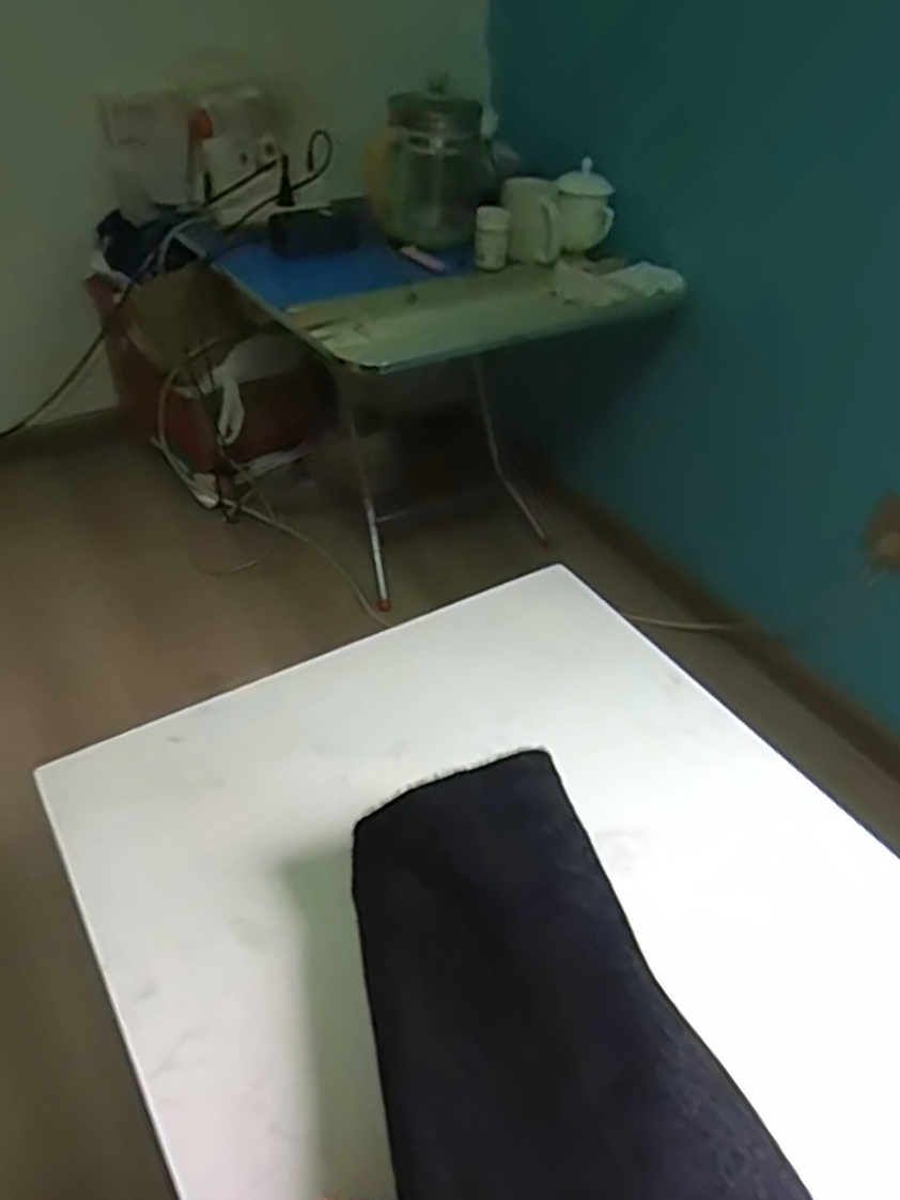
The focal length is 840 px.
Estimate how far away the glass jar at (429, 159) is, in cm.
122.7
